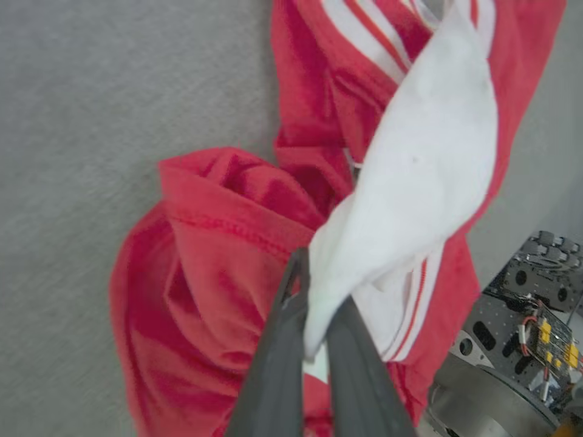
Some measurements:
Seen from the camera, the spot at (x=546, y=201) lies at a depth of 227mm.
In terms of distance to the camera, between the spot at (x=558, y=144) and the spot at (x=232, y=91) the larger belongs to the spot at (x=558, y=144).
Of the spot at (x=82, y=247) and the spot at (x=512, y=416), the lower depth value goes to the spot at (x=82, y=247).
The spot at (x=134, y=354) sits 146mm from the camera.
The spot at (x=60, y=85) has a depth from the camera of 147mm.
The Euclidean distance from the spot at (x=546, y=201) to the spot at (x=232, y=91) measures 257mm.
